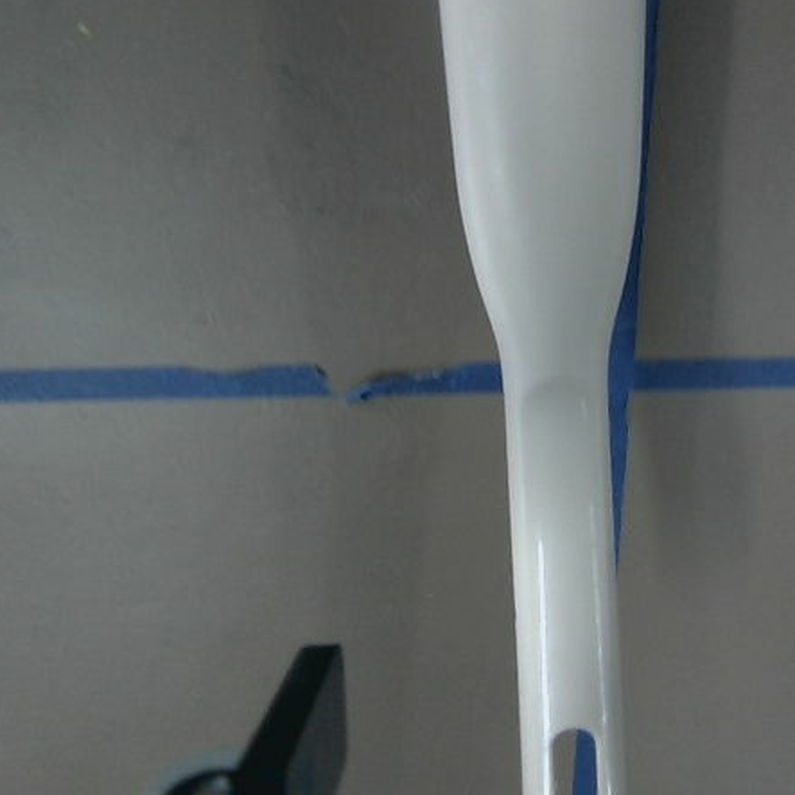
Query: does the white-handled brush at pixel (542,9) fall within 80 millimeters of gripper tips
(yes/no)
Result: no
